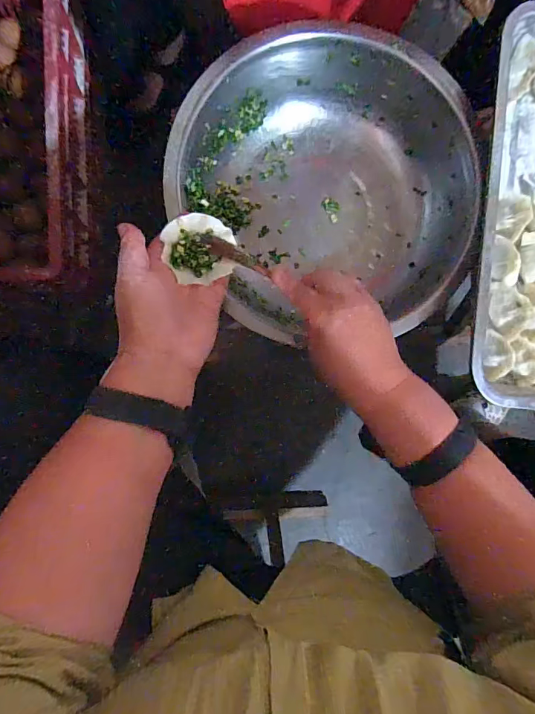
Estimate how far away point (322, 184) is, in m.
0.428
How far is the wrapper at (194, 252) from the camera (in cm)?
38.8
